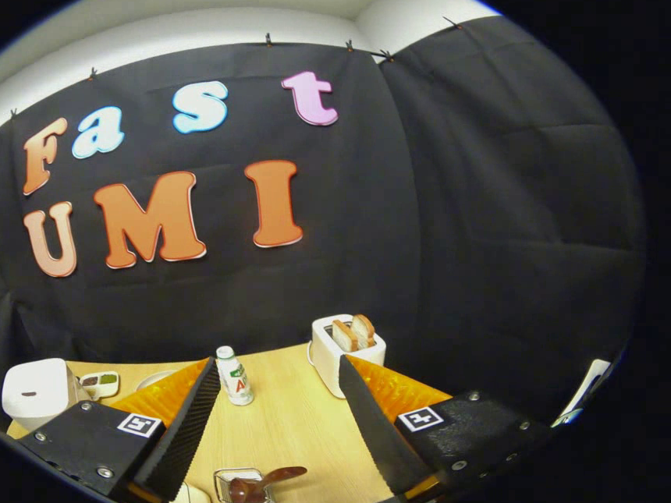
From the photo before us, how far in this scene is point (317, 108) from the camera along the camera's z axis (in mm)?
794

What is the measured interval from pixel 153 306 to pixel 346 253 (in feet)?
2.267

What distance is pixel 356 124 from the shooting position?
0.862 meters

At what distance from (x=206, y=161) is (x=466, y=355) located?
3.705 ft

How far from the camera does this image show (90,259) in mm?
524

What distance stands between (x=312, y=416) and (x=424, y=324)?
24.94 inches

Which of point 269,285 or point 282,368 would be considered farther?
point 269,285

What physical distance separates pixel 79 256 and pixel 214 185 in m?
0.574

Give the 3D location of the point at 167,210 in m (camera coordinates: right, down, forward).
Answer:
(-0.491, -0.141, 0.608)

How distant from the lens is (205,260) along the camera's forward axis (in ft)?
2.233

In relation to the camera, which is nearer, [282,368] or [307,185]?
[282,368]

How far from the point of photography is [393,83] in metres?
0.898

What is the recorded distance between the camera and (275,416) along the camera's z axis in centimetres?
41.9

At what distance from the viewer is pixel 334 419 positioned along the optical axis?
409mm

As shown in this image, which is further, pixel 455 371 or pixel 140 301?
pixel 455 371

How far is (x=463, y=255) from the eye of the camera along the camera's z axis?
0.773 meters

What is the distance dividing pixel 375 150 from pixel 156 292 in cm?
96.4

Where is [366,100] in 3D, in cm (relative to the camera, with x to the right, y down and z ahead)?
(17.5, -71.0, 87.7)

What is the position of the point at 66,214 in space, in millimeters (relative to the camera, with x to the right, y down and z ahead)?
(-909, -153, 469)

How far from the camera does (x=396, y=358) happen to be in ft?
3.155

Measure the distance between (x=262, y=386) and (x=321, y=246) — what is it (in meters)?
0.523
